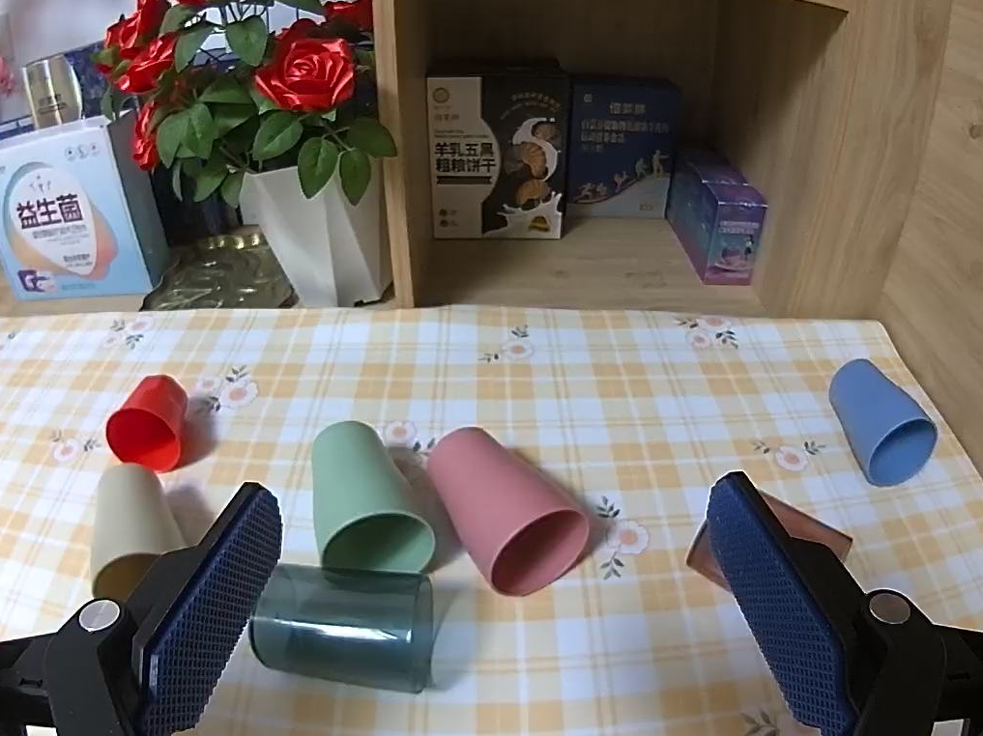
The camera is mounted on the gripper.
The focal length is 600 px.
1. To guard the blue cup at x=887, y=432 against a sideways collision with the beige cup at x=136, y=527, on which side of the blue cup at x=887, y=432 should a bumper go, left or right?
Left
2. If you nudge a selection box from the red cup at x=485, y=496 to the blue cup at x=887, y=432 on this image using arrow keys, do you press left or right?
Right
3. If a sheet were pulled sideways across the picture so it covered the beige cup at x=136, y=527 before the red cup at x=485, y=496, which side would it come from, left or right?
Left
